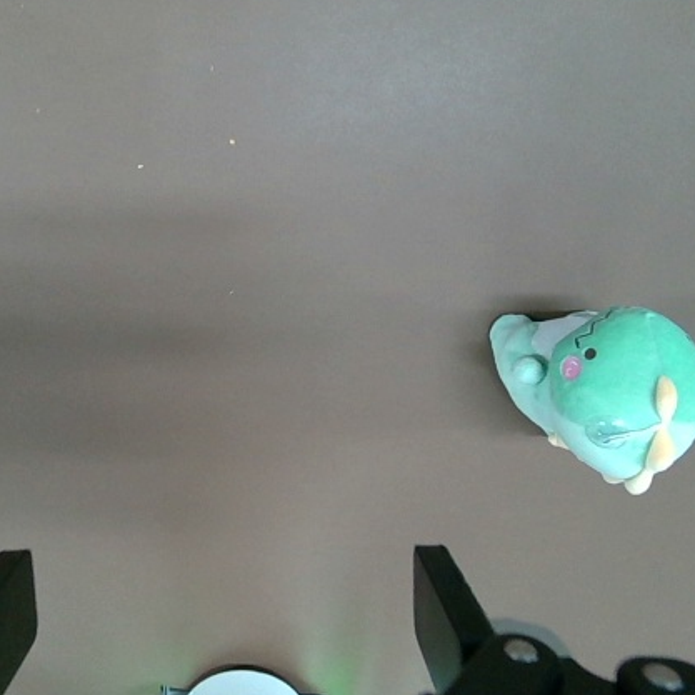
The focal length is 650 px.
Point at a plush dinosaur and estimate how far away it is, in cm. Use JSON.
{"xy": [614, 384], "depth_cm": 43.4}
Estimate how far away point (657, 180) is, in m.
0.556
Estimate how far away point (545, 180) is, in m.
0.558
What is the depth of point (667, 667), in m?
0.095
